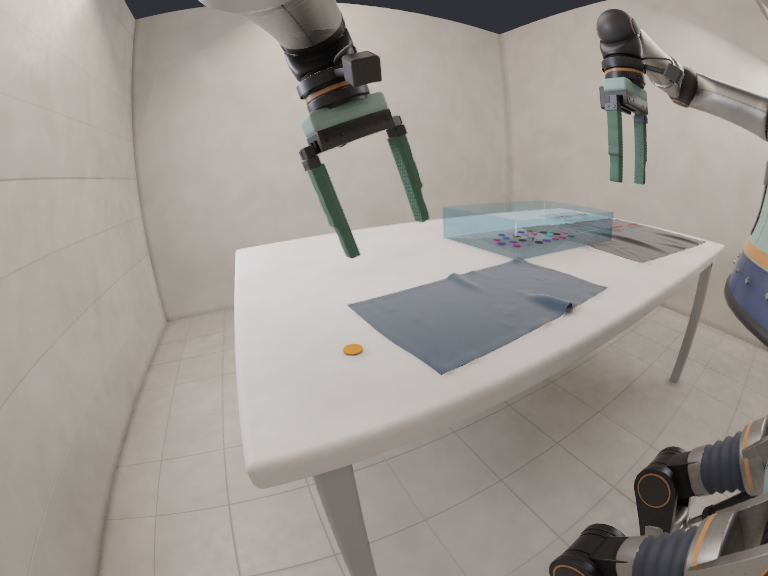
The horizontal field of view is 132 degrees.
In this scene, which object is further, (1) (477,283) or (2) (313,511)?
(2) (313,511)

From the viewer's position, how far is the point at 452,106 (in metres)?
2.875

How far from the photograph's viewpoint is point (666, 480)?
405 millimetres

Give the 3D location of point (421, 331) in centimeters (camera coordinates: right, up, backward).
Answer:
(5.7, -6.6, -50.1)

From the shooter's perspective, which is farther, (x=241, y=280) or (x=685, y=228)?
(x=685, y=228)

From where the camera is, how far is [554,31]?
2.211 m

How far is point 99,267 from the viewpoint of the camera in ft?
4.168

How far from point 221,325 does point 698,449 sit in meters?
2.649

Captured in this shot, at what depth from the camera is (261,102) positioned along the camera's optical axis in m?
2.207

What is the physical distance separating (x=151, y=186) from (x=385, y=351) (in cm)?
254.5

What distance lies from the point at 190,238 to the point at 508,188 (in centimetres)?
322.5

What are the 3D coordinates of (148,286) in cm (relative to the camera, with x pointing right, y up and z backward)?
(-176.6, 1.1, -205.9)

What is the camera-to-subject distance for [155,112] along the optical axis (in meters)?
1.870

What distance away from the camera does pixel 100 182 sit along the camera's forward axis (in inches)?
51.89

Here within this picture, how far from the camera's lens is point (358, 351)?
0.452 meters

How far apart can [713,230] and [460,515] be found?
2.480 metres

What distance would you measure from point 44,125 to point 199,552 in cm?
166.8

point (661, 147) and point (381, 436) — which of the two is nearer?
point (381, 436)

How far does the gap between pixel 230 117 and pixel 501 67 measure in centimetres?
284.2

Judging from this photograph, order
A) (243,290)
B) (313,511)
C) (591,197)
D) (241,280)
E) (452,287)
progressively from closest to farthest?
(452,287), (243,290), (241,280), (313,511), (591,197)

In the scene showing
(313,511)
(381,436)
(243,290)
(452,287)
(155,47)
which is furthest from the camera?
(155,47)

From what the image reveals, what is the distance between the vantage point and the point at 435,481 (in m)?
1.001

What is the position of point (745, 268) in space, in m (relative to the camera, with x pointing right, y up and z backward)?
(0.364, 0.020, -0.190)
